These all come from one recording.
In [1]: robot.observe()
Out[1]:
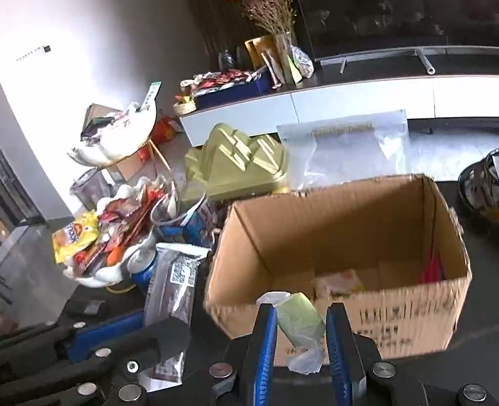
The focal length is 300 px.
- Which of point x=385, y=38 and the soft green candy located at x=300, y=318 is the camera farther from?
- Of the two, point x=385, y=38 and the soft green candy located at x=300, y=318, the farther is point x=385, y=38.
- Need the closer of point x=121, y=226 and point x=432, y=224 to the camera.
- Depth-wise, of point x=121, y=226 and point x=432, y=224, the nearer is point x=432, y=224.
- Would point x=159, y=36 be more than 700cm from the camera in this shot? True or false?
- False.
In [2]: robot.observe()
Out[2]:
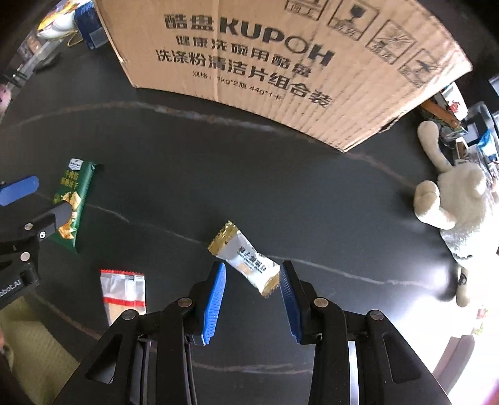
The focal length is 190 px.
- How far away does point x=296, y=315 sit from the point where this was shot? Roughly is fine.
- The photo places point x=296, y=315 at a depth of 7cm.
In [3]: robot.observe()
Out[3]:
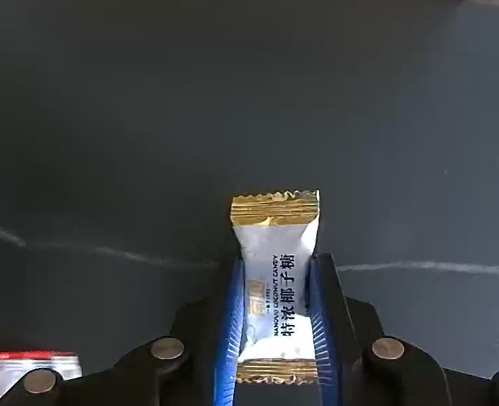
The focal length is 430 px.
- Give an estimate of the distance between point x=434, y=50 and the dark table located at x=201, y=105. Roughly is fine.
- The actual distance between point x=434, y=50 and the dark table located at x=201, y=105 is close to 9cm.
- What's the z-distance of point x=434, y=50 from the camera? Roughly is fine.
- Point x=434, y=50 has a depth from the camera of 14cm.
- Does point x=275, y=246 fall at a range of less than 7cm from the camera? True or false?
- False.
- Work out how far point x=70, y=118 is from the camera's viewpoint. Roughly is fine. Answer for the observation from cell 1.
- Measured from the camera, point x=70, y=118 is 202cm away.
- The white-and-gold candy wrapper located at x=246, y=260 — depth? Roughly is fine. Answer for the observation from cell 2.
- The white-and-gold candy wrapper located at x=246, y=260 is at a depth of 13cm.
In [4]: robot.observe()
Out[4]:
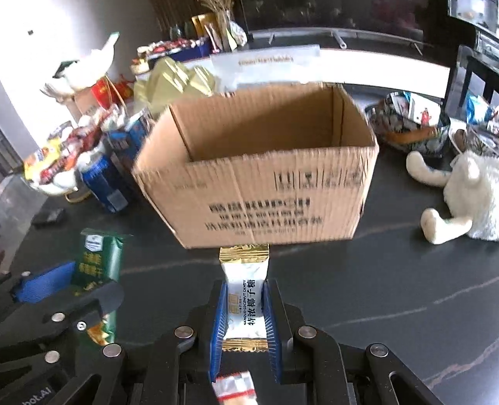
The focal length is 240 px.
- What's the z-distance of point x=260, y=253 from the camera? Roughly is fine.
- The depth of point x=260, y=253 is 12cm.
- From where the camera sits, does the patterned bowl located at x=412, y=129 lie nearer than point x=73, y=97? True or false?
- True.
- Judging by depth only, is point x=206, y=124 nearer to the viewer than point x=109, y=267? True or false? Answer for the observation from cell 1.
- False.
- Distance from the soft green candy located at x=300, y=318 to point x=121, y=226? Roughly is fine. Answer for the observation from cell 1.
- A straight line from point x=121, y=226 to the soft green candy located at x=300, y=318 would be 50cm long.
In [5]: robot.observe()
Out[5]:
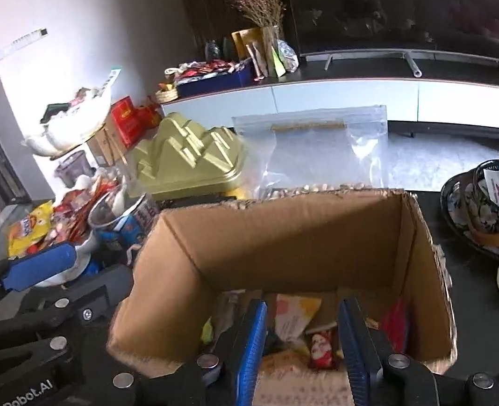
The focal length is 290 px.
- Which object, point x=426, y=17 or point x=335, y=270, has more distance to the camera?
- Checking point x=426, y=17 against point x=335, y=270, the farther from the camera turns out to be point x=426, y=17.
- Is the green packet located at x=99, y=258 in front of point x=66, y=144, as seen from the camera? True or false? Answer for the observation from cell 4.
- True.
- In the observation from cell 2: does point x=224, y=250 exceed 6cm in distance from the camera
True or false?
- True.
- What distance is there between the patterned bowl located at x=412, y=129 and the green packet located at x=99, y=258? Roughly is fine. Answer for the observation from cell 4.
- Taking depth into account, the patterned bowl located at x=412, y=129 and the green packet located at x=99, y=258 are 47cm apart.
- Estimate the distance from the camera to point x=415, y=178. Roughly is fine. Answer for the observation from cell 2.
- The distance from the camera to point x=415, y=178 is 18cm.
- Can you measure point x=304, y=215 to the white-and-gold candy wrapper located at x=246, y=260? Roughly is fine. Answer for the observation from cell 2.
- Point x=304, y=215 and the white-and-gold candy wrapper located at x=246, y=260 sit about 6cm from each other.
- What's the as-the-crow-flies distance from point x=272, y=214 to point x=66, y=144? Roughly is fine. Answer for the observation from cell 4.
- From point x=272, y=214 to point x=66, y=144 it is 52cm.
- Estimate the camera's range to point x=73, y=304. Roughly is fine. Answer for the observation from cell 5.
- Point x=73, y=304 has a depth from the camera of 11cm.
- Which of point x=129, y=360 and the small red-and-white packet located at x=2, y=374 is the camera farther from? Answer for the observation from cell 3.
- Looking at point x=129, y=360 and the small red-and-white packet located at x=2, y=374, the one further back is the small red-and-white packet located at x=2, y=374.
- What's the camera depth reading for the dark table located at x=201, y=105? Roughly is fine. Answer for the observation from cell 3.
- The camera is separated from the dark table located at x=201, y=105 by 14cm.
